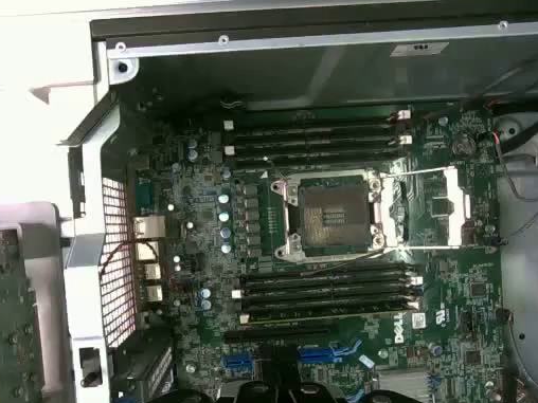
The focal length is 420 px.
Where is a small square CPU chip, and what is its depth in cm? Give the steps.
Position in the image: (335, 213)
Opposite edges: (301, 216), (369, 216)
Span in pixels = 369 - 301 = 68 px
Real span ≈ 5.8 cm
Distance = focal length · real span / span in pixels = 420 · 5.8 / 68 = 35.8 cm
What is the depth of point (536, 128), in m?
0.37
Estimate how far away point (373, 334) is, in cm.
35.9
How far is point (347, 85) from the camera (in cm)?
29.3
